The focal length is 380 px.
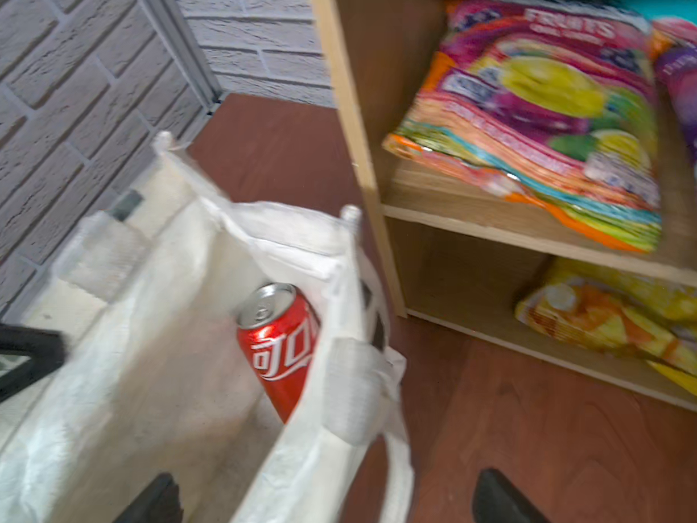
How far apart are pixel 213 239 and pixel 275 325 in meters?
0.070

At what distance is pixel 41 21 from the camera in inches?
18.98

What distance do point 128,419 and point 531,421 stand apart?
305 millimetres

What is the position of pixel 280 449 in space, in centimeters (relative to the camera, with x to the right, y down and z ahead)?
(-3.1, 7.9, 16.8)

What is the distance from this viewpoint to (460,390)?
13.83 inches

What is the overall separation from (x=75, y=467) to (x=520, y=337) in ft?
1.088

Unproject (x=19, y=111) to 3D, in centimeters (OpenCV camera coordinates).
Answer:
(-43.4, -18.4, 48.4)

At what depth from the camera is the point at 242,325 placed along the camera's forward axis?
27.2 centimetres

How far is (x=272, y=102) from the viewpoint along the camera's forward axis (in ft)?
2.080

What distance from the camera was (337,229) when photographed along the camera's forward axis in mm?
175

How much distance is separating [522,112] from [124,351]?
238mm

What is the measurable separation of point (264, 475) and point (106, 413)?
10.1 centimetres

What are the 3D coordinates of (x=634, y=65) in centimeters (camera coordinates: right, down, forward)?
(14.8, -9.5, 21.2)

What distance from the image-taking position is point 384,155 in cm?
23.7

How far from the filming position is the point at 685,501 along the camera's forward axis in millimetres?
282

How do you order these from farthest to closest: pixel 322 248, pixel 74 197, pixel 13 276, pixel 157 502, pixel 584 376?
pixel 74 197, pixel 13 276, pixel 584 376, pixel 322 248, pixel 157 502

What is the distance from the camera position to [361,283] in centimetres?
16.9

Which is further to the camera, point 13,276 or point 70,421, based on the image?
point 13,276

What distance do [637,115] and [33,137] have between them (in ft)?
2.155

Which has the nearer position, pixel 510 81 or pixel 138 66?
pixel 510 81

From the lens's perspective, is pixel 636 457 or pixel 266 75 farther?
pixel 266 75

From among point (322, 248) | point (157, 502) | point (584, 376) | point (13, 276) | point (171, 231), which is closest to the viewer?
point (157, 502)

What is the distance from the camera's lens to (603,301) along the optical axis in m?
0.315
